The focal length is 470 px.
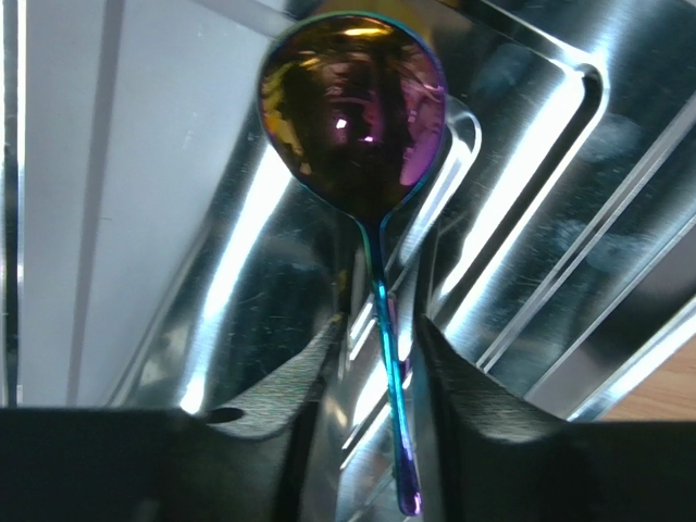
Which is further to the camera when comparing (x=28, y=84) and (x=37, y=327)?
(x=37, y=327)

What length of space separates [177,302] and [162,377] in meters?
0.038

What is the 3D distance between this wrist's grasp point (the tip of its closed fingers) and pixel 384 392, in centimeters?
3.7

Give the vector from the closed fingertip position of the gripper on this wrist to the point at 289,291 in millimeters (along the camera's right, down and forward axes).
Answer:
(-29, -10, 0)

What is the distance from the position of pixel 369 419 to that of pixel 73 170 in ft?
0.423

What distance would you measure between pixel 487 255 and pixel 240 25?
88mm

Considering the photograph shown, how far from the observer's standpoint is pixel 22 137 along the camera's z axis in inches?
5.07

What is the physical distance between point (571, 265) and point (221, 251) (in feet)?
0.343

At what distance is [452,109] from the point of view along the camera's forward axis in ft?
0.372

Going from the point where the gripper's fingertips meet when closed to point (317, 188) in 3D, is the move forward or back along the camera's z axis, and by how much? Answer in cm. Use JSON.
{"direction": "back", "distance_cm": 3.7}

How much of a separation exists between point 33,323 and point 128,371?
0.113 feet

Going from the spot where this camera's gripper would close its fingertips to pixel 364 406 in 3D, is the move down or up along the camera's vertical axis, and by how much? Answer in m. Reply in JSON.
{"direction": "down", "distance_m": 0.035}

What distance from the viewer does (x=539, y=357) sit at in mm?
156

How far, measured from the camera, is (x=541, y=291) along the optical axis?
0.141 metres

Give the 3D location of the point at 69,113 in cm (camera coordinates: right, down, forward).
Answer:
(-7.0, -3.7, 12.4)

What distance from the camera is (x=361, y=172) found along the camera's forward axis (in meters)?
0.108

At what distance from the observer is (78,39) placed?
0.114 meters

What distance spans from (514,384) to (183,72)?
14.2cm

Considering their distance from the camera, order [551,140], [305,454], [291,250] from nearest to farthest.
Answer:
[305,454] < [551,140] < [291,250]

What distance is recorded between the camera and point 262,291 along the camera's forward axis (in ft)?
0.492

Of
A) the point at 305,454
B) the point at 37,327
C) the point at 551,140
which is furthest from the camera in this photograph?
the point at 37,327

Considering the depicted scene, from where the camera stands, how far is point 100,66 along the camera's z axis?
117 mm

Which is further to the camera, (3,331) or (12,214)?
(3,331)

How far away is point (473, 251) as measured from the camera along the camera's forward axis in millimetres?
136

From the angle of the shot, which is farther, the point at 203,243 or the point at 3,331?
the point at 3,331

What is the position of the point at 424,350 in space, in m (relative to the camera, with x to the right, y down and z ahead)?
(0.018, 0.021, 0.108)

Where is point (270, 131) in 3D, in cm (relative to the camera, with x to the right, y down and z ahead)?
(-1.7, -2.9, 10.7)
